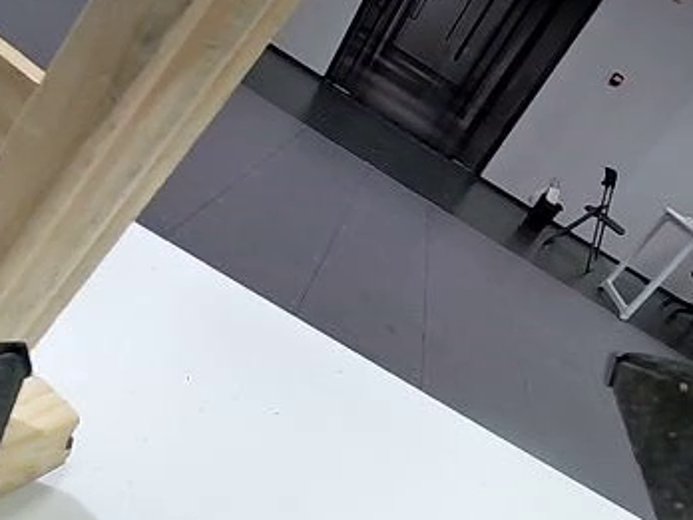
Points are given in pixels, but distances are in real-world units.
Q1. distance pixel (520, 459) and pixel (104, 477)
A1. 28.6cm

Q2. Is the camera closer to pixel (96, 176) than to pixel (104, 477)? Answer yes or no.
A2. yes

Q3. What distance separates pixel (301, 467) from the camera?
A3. 29.2cm

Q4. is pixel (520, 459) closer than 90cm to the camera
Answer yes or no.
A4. yes

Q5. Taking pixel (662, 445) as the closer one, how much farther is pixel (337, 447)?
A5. 23.8cm

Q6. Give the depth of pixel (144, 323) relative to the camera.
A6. 32.2cm

